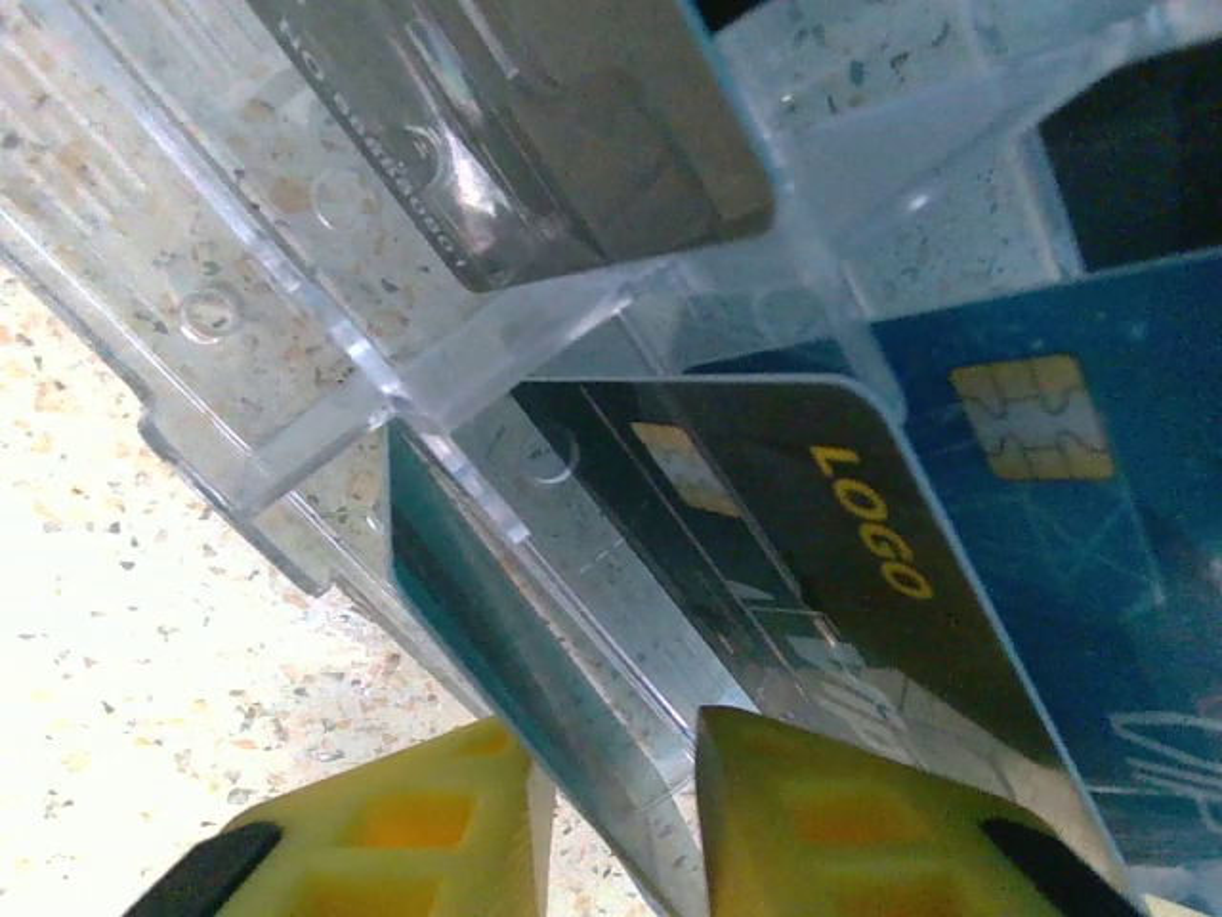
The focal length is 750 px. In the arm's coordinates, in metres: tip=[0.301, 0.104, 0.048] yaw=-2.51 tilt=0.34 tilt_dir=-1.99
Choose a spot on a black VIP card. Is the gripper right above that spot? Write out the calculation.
Black VIP card: pixel (774, 501)
Where the gripper would land: (560, 612)
Offset right in the picture: about 0.006 m
Offset up in the picture: about 0.039 m
Picture right, in the arm's axes = (cos(yaw), sin(yaw)) = (cos(-2.51), sin(-2.51)) = (-0.807, -0.590)
Picture up, in the arm's axes = (-sin(yaw), cos(yaw)) = (0.590, -0.807)
Move = offset right * picture right + offset up * picture up = 0.006 * (-0.807, -0.590) + 0.039 * (0.590, -0.807) = (0.018, -0.035) m
Target = tip + move = (0.301, 0.104) + (0.018, -0.035) = (0.319, 0.069) m
Length of the move = sqrt(0.018^2 + (-0.035)^2) = 0.039 m
Lined up (within 0.02 m)? 0.039 >= 0.02, so no
